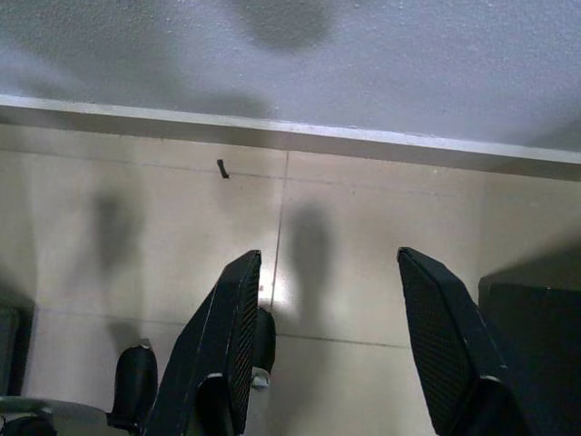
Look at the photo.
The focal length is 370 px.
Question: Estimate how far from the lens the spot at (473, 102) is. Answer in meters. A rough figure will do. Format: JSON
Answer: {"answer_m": 0.47}

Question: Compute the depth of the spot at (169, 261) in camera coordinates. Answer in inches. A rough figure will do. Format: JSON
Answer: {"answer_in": 27}

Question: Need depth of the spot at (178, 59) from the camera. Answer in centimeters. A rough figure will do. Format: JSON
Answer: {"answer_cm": 44}

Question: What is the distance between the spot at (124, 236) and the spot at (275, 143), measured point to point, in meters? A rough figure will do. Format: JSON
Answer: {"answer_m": 0.33}

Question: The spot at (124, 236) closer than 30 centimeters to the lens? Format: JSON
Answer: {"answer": false}

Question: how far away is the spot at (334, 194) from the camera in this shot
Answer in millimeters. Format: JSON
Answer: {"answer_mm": 705}

